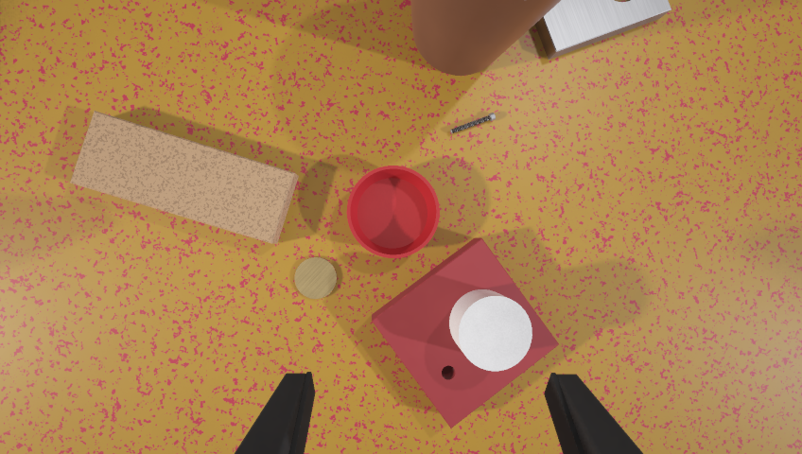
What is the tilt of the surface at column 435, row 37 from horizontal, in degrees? about 83 deg
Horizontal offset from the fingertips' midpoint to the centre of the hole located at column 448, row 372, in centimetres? about 3.8 centimeters
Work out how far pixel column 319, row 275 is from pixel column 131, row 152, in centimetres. about 11.9 centimeters
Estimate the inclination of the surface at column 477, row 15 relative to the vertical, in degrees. about 7 deg
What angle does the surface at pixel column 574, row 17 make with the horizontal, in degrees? about 0 deg
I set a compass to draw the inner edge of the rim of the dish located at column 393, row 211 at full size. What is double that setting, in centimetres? about 4.7 centimeters
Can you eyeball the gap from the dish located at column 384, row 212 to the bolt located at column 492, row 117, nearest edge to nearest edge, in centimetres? about 3.6 centimeters
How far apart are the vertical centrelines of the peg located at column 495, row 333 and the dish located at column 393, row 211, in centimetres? about 7.8 centimeters
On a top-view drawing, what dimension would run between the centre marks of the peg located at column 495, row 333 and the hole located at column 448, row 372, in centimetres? about 3.3 centimeters
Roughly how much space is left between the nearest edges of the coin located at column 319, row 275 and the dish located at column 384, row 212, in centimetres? about 2.3 centimeters
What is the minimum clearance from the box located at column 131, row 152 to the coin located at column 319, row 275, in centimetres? about 1.8 centimeters
